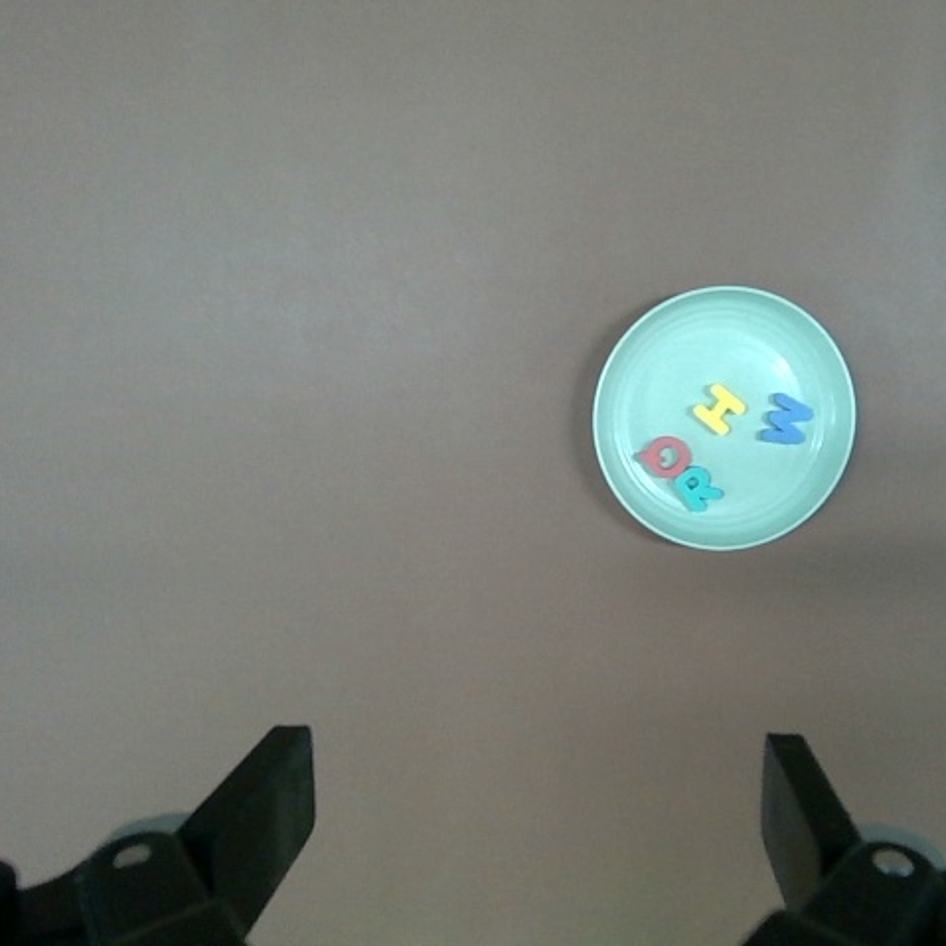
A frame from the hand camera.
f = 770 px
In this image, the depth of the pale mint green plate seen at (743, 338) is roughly 59 centimeters.
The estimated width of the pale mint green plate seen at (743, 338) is 20 centimeters.
